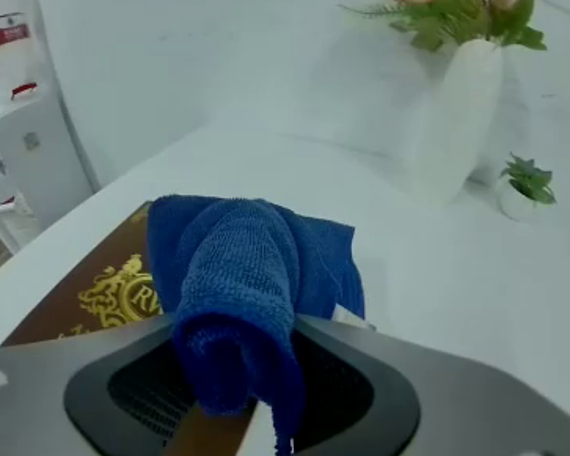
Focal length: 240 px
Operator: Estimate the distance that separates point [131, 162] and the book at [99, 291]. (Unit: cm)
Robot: 67.0cm
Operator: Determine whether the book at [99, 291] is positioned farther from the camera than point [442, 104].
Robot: nope
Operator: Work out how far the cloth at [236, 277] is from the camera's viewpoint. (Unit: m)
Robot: 0.089m
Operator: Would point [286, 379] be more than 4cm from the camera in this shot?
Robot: yep
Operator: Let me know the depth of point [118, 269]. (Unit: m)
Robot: 0.141m
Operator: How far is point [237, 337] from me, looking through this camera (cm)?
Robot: 8.4cm
